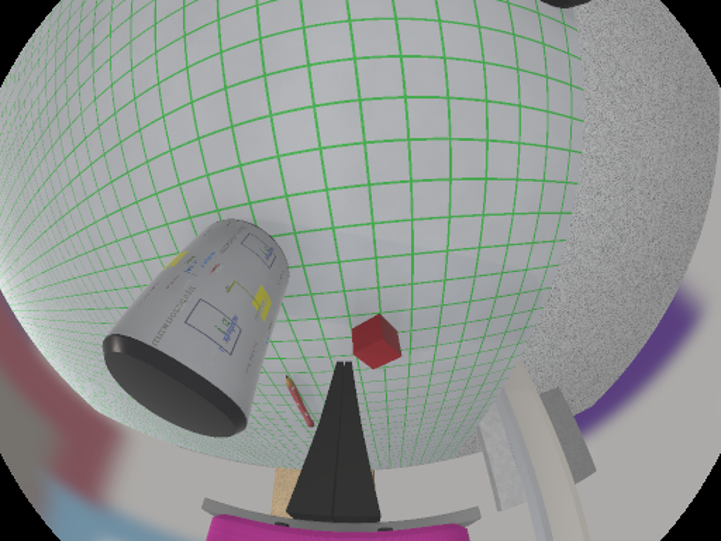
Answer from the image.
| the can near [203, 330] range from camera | 3.0in |
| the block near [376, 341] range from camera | 6.8in |
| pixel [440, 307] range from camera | 7.5in |
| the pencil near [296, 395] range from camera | 9.7in |
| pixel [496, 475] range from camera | 49.4in |
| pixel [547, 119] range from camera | 4.4in |
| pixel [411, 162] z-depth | 5.2in |
